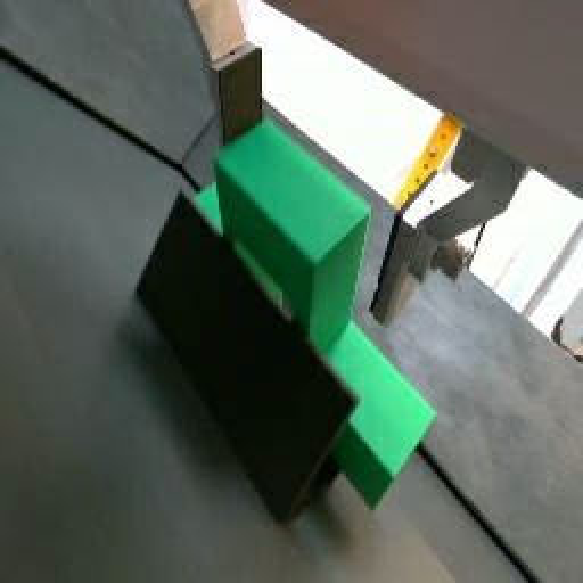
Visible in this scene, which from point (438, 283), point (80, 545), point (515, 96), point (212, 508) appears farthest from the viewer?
point (438, 283)

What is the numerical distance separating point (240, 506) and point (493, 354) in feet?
1.144

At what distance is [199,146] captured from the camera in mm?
540

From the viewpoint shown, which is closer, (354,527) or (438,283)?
(354,527)

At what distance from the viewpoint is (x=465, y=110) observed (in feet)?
0.201

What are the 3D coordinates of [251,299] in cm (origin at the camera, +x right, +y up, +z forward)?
(-1.4, -0.2, 15.7)

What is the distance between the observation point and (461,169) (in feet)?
0.303

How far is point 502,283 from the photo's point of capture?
0.476m

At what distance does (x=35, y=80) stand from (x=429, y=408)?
16.34 inches

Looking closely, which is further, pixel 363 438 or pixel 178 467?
pixel 363 438

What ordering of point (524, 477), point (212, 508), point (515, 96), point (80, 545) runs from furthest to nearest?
point (524, 477)
point (212, 508)
point (80, 545)
point (515, 96)

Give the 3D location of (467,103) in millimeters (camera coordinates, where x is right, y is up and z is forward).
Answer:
(31, 24, 61)

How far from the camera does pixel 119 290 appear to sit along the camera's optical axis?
7.15 inches

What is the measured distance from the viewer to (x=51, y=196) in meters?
0.202

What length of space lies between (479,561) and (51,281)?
0.291m

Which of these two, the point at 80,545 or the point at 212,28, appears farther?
the point at 212,28

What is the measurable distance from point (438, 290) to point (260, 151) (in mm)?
338

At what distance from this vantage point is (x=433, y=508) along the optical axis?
259 mm

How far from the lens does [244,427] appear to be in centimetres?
15.2

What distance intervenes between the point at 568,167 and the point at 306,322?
0.323ft

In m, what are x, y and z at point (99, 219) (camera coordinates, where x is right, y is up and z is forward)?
(-0.117, 0.035, 0.224)

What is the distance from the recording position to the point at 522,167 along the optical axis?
3.10 inches

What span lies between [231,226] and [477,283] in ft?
1.239
